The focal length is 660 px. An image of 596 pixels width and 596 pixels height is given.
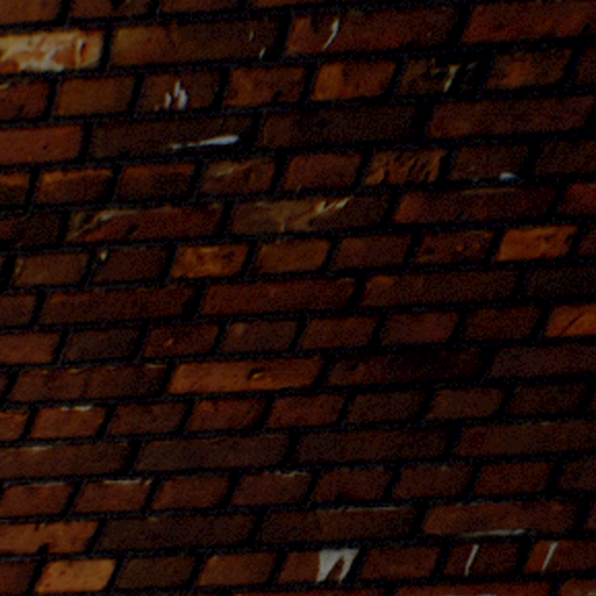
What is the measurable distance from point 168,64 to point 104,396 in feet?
2.30

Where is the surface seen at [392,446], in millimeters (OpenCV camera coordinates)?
(209, 329, 1404)

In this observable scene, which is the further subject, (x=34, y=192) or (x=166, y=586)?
(x=34, y=192)

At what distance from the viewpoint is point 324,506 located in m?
1.38

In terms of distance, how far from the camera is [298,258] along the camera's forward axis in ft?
4.78

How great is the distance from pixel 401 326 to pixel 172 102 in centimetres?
66

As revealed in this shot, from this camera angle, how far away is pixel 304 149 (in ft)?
4.72

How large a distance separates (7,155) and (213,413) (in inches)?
27.2

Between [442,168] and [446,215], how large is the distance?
97 millimetres

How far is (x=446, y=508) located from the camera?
1.36 meters

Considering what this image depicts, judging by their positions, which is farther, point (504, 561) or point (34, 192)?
point (34, 192)

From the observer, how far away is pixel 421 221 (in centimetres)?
144

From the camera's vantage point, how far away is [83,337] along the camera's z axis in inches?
57.9

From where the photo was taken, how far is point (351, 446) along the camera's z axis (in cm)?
141

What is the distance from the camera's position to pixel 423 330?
144cm

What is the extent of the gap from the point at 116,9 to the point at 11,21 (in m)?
0.21

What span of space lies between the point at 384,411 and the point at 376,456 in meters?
0.10

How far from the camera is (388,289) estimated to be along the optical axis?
4.74 ft

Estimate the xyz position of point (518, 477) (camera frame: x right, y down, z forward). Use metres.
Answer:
(0.48, 0.39, 1.37)

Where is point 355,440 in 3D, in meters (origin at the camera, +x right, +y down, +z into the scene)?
(0.13, 0.32, 1.41)
